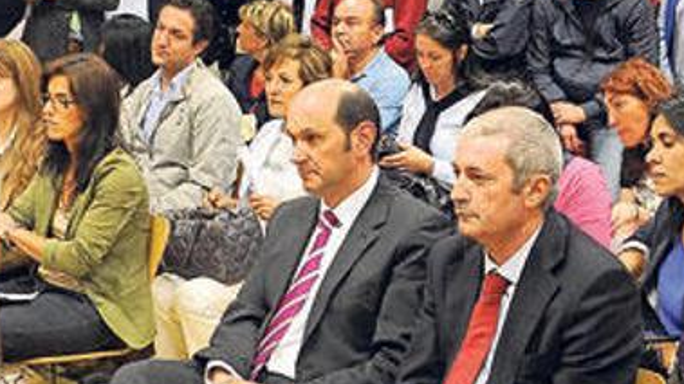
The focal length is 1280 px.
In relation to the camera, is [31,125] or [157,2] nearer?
[31,125]

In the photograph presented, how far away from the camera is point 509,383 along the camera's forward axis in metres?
2.62

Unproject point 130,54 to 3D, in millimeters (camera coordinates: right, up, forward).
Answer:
(-878, 570, 5332)

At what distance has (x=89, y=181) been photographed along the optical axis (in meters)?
3.93

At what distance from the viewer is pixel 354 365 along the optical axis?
304 cm

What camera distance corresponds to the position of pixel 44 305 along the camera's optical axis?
152 inches

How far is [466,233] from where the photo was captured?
2.74 metres

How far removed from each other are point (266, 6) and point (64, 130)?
168 centimetres

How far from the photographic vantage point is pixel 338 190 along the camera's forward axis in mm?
3241

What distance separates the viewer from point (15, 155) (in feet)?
13.9

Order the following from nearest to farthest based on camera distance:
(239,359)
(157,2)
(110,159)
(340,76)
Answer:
(239,359)
(110,159)
(340,76)
(157,2)

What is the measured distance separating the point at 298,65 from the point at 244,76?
1.53 m

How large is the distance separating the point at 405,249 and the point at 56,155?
147 centimetres

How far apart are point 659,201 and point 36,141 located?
1984 mm

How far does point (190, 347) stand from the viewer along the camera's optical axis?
4070 millimetres

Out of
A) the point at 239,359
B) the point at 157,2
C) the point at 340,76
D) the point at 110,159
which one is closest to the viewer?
the point at 239,359

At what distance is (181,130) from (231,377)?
73.5 inches

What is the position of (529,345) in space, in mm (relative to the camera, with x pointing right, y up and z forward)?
(386, -316, 2630)

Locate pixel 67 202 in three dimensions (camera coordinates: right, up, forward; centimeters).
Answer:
(-86, -3, 399)

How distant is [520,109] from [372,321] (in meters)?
0.65

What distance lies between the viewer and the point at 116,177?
3806mm

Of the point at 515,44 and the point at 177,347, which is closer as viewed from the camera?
the point at 177,347

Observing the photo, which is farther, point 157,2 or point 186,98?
point 157,2
